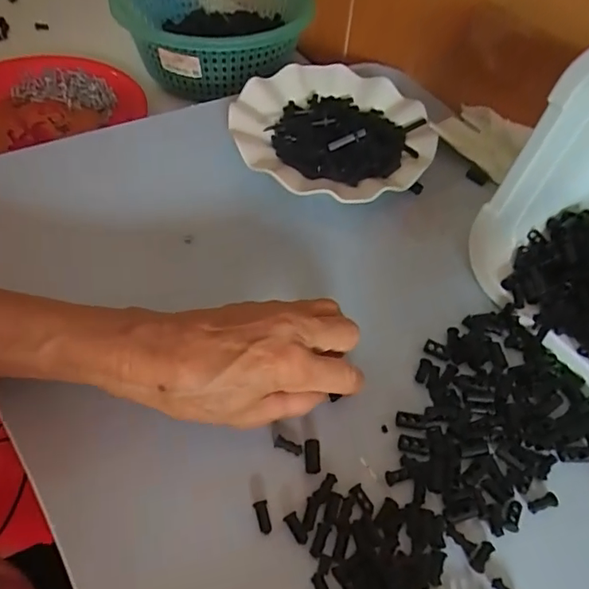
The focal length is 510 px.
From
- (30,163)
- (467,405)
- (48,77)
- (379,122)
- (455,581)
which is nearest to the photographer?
(455,581)

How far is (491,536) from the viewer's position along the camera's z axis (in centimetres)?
28.0

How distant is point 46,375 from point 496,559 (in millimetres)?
261

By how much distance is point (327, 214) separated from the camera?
1.319 ft

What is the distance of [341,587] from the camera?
0.261 m

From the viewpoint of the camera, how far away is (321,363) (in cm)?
27.9

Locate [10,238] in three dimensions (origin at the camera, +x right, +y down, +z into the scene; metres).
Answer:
(-0.236, -0.047, 0.428)

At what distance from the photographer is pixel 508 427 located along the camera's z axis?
31.9 centimetres

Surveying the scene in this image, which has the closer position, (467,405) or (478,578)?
(478,578)

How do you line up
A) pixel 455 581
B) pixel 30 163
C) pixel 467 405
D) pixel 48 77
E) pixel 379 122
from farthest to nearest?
pixel 48 77
pixel 379 122
pixel 30 163
pixel 467 405
pixel 455 581

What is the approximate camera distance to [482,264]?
374 millimetres

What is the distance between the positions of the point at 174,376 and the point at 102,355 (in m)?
0.040

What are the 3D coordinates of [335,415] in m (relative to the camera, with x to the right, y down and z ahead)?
(0.025, 0.075, 0.319)

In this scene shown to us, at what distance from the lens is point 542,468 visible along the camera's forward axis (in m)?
0.303

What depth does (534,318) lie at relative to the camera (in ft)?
1.170

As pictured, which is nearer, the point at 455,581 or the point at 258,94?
the point at 455,581

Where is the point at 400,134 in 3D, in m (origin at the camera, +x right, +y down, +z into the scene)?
(0.096, -0.145, 0.464)

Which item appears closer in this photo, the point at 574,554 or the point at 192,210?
the point at 574,554

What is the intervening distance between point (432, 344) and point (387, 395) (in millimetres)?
51

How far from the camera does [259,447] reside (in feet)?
0.982

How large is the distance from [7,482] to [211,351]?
15.77 inches

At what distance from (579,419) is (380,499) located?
0.140 meters

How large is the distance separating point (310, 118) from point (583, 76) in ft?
0.795
